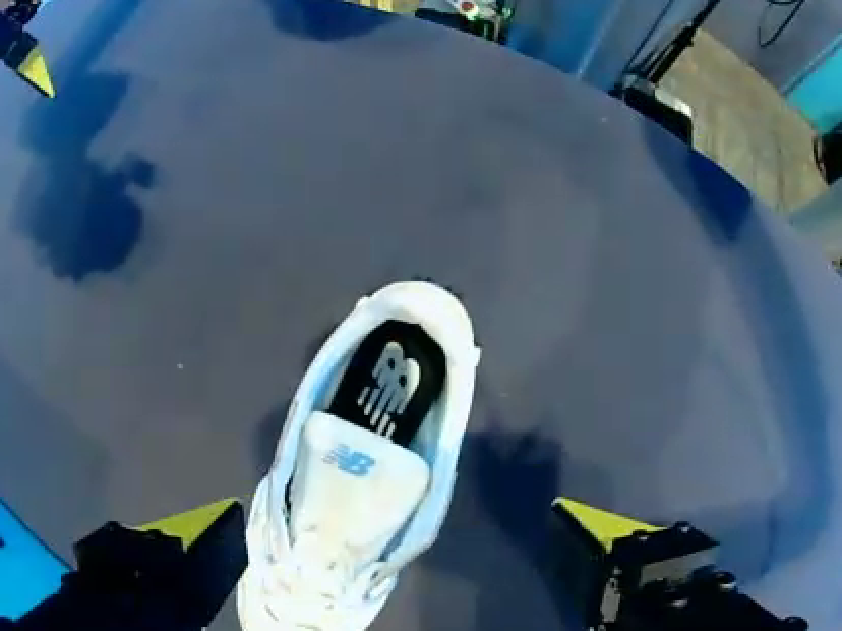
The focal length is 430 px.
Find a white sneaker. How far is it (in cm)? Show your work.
Pixel: (354, 491)
Opposite edges: (278, 447), (444, 515)
Size in the image = √((444 − 278)² + (515 − 447)²) = 179 px
Physical size ≈ 9.4 cm
Distance from the camera = focal length × physical size / size in the image = 430 × 9.4 / 179 = 22.6 cm
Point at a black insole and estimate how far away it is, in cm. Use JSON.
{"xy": [391, 383], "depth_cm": 25.9}
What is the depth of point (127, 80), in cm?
34.5
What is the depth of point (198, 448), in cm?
30.0
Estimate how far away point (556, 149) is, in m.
0.333
